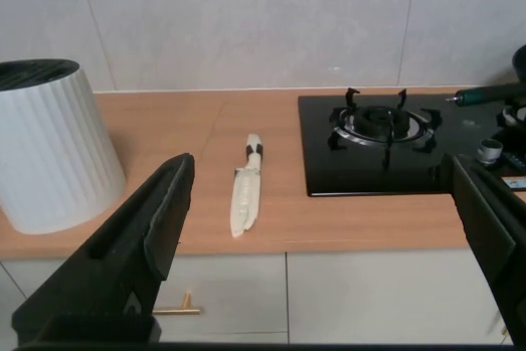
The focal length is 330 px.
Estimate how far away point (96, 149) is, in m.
0.454
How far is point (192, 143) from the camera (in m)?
0.655
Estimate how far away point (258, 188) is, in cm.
52.0
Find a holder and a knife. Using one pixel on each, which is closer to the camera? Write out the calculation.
Holder: pixel (40, 145), depth ≈ 38.2 cm
Knife: pixel (245, 184), depth ≈ 52.5 cm
Depths: 38.2 < 52.5
Closer: holder
